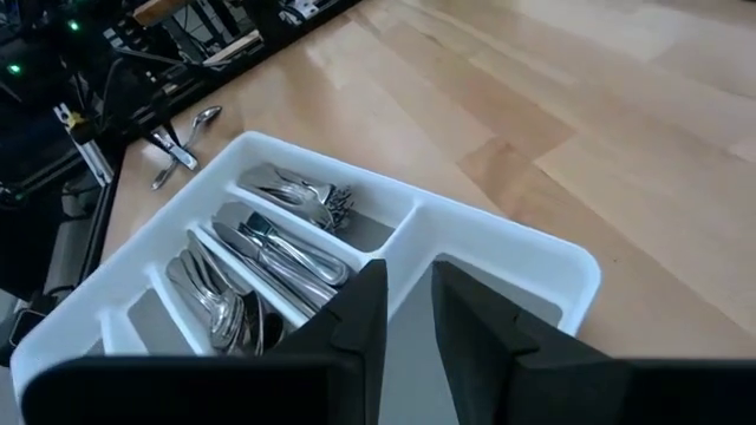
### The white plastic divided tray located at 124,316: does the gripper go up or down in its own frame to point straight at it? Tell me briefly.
Move down.

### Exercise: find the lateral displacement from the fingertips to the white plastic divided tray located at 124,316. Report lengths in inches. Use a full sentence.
To be in line with the white plastic divided tray located at 124,316, the fingertips should slide 10.7 in to the left.

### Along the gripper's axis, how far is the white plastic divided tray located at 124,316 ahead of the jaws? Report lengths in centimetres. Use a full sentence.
Along the gripper's pointing direction, the white plastic divided tray located at 124,316 lies ahead of the fingertips by 23.1 cm.

